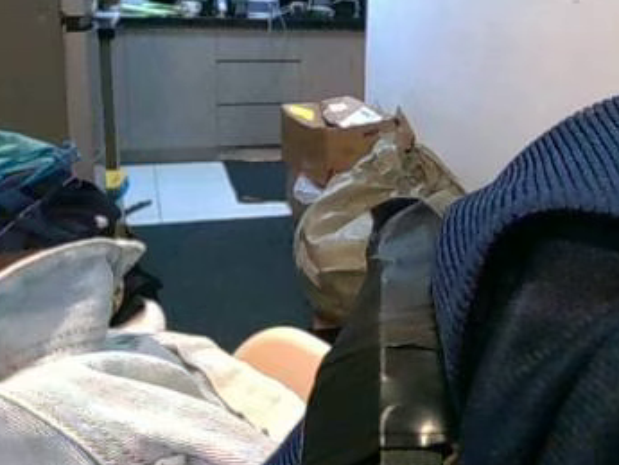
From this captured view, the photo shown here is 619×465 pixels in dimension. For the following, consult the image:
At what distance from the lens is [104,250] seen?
292 millimetres

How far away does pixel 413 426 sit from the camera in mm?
63

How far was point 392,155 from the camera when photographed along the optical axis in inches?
66.57

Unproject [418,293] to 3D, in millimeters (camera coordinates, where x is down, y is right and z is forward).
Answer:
(6, 12, 76)

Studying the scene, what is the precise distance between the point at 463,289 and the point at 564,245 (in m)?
0.011

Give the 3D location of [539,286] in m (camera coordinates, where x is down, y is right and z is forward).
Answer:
(0.005, 0.021, 0.066)

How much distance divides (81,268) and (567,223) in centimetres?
24.2

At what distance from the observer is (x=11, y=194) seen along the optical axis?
113.5 cm

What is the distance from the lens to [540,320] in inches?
2.55

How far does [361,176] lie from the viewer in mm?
1650

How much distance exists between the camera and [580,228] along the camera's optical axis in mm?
68

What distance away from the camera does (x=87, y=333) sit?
0.913 ft

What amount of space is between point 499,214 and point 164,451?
17.7 centimetres

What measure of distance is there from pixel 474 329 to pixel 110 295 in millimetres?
241

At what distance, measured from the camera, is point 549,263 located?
67 millimetres

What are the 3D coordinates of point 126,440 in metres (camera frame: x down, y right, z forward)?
(0.058, -0.051, 0.217)

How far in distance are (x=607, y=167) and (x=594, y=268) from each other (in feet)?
0.035
